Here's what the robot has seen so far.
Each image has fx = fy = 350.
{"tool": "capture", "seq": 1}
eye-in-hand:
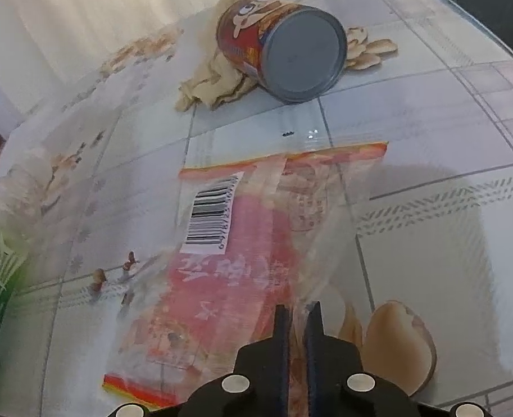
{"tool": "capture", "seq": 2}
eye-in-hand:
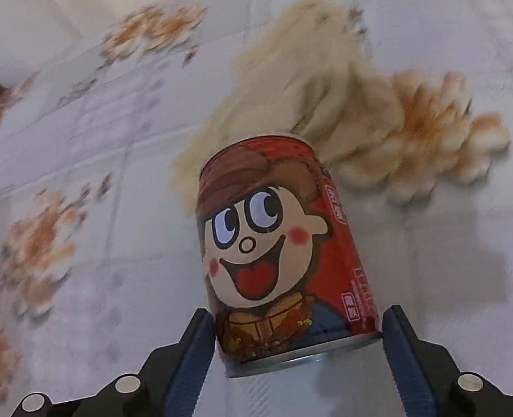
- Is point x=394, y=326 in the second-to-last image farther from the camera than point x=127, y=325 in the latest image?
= No.
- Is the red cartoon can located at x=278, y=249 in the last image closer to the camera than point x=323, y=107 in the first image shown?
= Yes.
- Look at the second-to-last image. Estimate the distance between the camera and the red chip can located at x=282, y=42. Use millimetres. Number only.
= 187
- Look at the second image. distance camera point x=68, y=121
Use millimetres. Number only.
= 291
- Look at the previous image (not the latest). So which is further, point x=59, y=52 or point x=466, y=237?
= point x=59, y=52
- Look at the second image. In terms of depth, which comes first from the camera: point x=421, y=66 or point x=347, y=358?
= point x=347, y=358
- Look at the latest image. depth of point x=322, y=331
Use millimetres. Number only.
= 94
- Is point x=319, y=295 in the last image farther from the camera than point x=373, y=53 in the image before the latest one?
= No.
